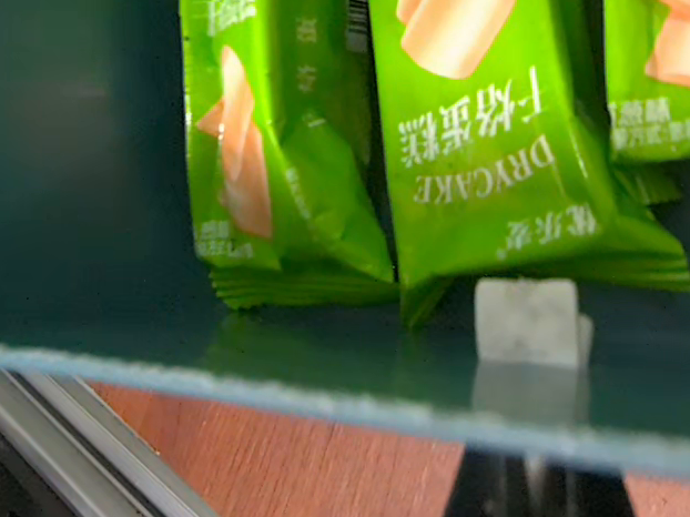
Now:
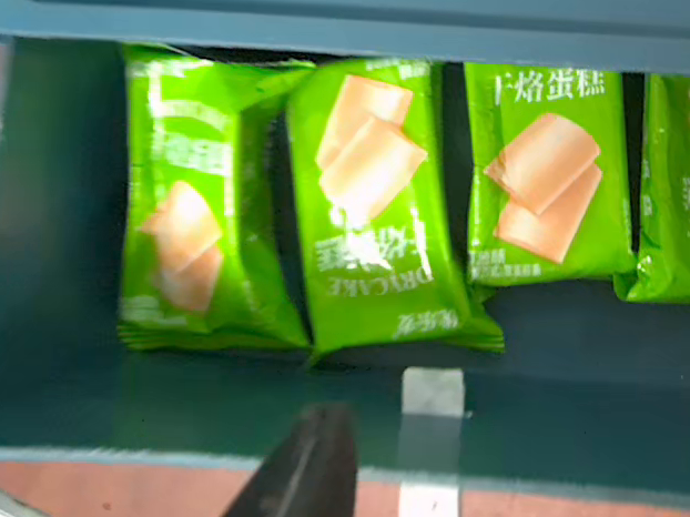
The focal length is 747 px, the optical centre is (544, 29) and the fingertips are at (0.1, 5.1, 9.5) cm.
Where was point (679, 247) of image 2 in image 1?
out of view
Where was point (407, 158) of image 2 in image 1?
out of view
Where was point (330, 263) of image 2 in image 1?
[417, 155]
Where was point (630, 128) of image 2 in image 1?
out of view
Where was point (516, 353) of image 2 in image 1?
out of view
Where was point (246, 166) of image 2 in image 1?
[296, 21]
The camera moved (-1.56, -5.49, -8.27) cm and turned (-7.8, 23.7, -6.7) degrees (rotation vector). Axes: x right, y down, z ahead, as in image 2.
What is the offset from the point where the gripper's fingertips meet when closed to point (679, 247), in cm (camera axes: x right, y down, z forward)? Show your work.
In image 1: out of view, so can't triangulate
Depth ~ 17.3 cm
Right of the camera ~ 3.1 cm
Down from the camera ~ 4.7 cm
Offset = (right, down, depth) - fingertips = (3.1, 4.7, 17.3) - (0.1, 5.1, 9.5) = (3.0, -0.4, 7.8) cm
Would closing now pinch that exact spot? no
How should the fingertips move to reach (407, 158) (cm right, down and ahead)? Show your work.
In image 1: out of view, so can't triangulate
Depth ~ 18.7 cm
Right of the camera ~ -3.4 cm
Down from the camera ~ 3.0 cm
Offset = (right, down, depth) - fingertips = (-3.4, 3.0, 18.7) - (0.1, 5.1, 9.5) = (-3.5, -2.1, 9.2) cm
Would closing now pinch that exact spot? no
